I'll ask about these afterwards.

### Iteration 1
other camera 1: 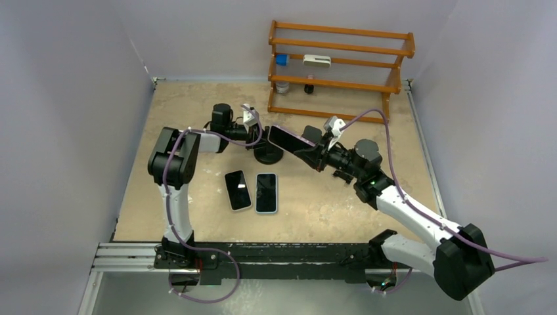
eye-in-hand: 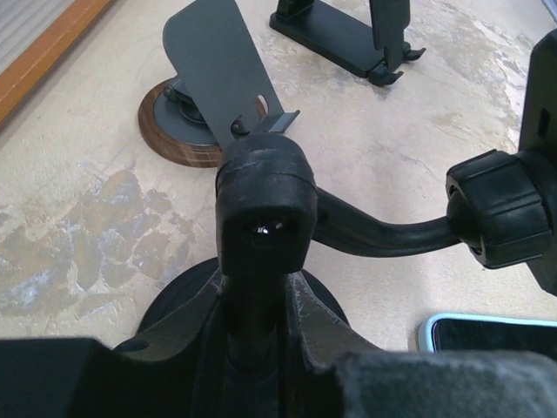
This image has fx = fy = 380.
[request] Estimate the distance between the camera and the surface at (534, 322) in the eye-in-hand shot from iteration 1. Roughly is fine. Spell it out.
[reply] Two hundred fourteen millimetres.
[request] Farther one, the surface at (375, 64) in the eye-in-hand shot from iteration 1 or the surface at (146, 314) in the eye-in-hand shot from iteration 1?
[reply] The surface at (375, 64) in the eye-in-hand shot from iteration 1.

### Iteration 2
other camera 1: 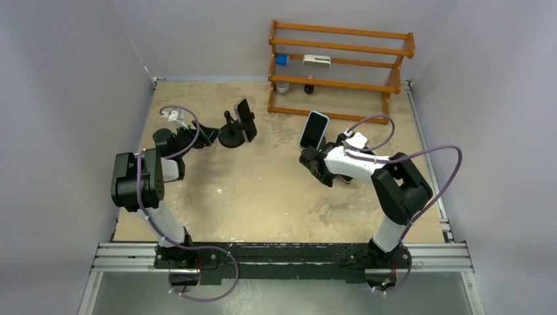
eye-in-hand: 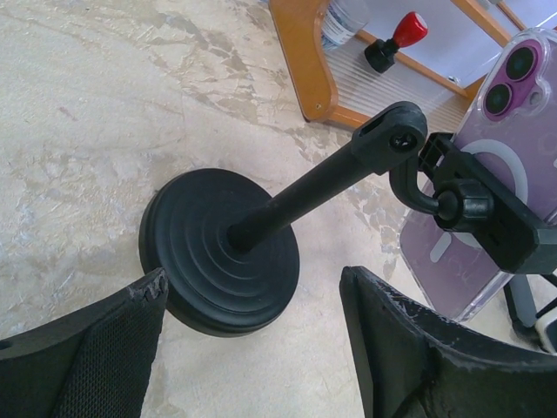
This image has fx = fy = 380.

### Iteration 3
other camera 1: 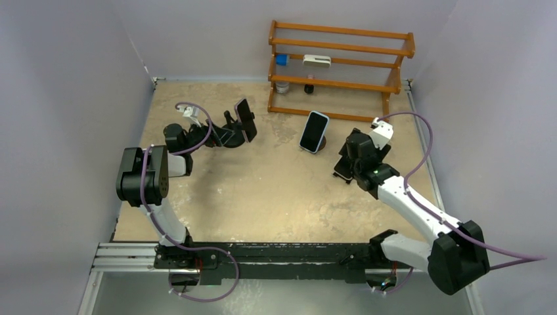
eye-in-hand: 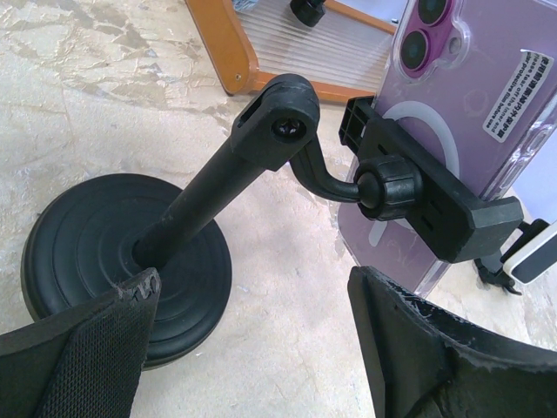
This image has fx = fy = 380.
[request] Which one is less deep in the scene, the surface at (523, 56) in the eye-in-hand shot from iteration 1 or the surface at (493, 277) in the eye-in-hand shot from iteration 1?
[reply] The surface at (493, 277) in the eye-in-hand shot from iteration 1.
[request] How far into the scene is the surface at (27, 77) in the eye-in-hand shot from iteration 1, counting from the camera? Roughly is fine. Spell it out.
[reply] Two hundred forty-nine millimetres.
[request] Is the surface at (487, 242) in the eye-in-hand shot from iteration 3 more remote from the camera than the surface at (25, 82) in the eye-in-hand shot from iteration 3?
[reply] No.
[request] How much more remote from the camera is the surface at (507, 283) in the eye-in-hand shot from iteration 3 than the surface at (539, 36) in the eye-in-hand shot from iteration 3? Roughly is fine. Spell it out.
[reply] Three hundred seventy-five millimetres.
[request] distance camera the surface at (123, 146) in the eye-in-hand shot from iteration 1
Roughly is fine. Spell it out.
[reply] Two hundred fifty-seven millimetres.
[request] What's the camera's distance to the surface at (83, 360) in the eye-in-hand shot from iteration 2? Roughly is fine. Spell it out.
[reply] Eighty-three millimetres.
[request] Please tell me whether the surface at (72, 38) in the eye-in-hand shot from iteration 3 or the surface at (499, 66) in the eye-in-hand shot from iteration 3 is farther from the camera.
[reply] The surface at (72, 38) in the eye-in-hand shot from iteration 3.
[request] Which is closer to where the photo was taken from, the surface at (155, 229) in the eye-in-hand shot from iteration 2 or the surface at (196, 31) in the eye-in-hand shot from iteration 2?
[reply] The surface at (155, 229) in the eye-in-hand shot from iteration 2.
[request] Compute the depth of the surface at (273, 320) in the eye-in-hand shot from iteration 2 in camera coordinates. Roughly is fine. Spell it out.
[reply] Two hundred fifty-one millimetres.
